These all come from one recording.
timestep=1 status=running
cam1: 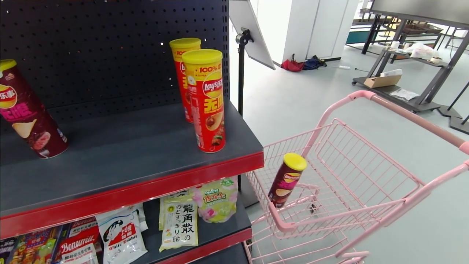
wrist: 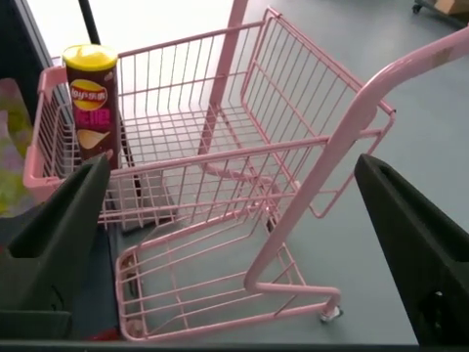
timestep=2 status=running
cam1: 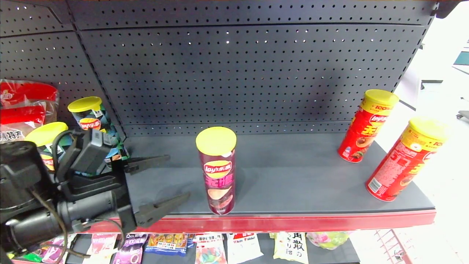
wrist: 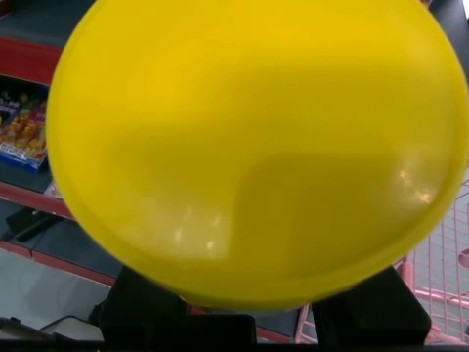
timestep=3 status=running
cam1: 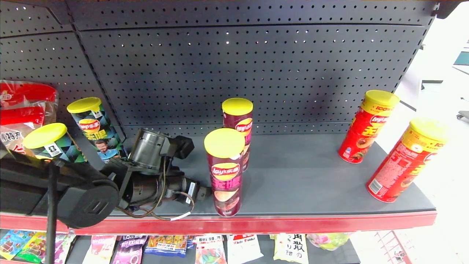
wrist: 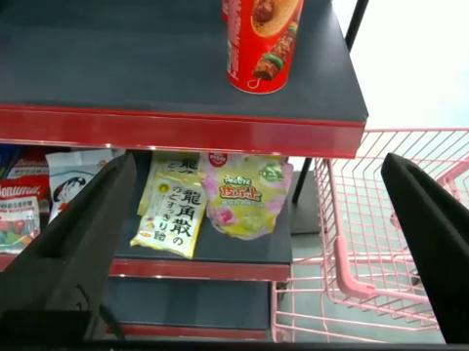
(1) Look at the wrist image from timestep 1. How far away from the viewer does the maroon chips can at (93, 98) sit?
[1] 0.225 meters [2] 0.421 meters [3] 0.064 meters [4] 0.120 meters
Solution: [2] 0.421 meters
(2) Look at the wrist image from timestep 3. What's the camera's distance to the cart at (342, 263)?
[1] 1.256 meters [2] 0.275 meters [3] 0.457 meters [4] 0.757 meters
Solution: [3] 0.457 meters
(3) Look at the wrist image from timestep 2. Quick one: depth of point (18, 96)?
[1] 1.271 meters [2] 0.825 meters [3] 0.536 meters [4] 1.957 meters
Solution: [2] 0.825 meters
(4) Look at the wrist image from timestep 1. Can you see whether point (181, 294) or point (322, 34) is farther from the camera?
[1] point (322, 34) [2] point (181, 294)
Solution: [1] point (322, 34)
